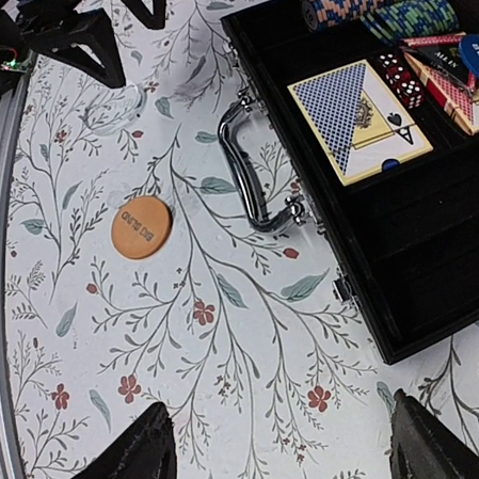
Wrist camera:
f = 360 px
Once the image is turned upside down by a half-turn rotation, is the orange disc located at (142, 224) on the left or right of the case handle located at (246, 181)?

right

Which half, top or bottom, does the orange disc located at (142, 224) occupy after the frame is given a three-quarter turn clockwise?

bottom

